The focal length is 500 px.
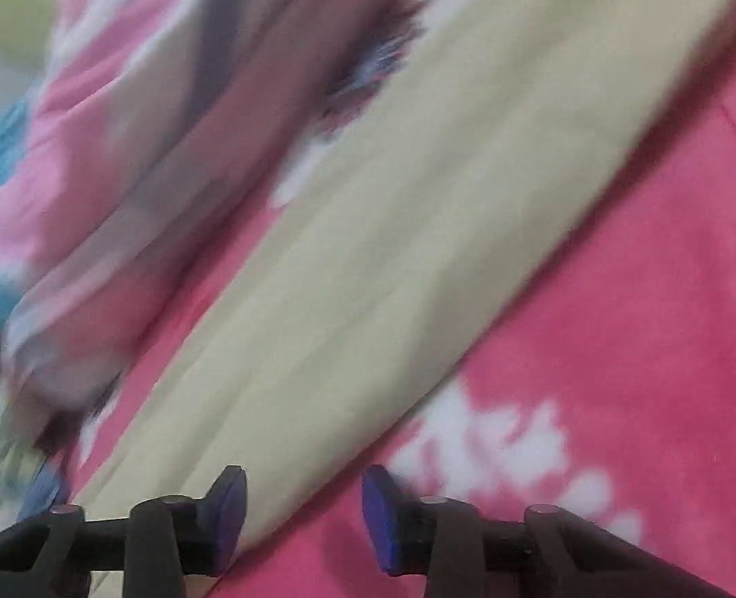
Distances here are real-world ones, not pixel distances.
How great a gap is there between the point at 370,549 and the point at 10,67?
2.66 meters

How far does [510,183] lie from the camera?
17.8cm

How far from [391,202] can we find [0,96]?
2.33m

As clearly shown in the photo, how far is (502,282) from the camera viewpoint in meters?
0.17

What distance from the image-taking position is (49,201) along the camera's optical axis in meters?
0.42

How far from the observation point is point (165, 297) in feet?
1.87

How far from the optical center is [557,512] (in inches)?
3.59

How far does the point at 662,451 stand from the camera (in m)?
0.10

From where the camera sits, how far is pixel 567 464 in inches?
4.75

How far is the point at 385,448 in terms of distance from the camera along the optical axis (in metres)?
0.18

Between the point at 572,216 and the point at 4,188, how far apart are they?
59.3 cm

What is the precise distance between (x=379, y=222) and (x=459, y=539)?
7.13 inches

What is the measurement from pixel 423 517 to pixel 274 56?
0.39 meters

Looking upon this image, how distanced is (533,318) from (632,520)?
0.228 ft

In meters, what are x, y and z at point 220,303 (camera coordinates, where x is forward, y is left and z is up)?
(0.367, 0.109, -0.002)

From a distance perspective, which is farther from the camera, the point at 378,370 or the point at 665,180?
the point at 378,370

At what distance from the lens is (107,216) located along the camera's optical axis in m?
0.45

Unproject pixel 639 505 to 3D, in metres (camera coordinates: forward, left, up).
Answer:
(0.100, -0.065, -0.045)

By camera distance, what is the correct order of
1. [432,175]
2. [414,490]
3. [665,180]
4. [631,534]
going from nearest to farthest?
[631,534], [665,180], [414,490], [432,175]

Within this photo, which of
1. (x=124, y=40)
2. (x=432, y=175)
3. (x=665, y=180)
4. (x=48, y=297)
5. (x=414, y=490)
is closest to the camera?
(x=665, y=180)

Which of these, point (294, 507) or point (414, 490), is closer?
point (414, 490)

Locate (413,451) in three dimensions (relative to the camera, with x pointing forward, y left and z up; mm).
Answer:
(166, -16, -50)

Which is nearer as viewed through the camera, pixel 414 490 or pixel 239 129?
pixel 414 490
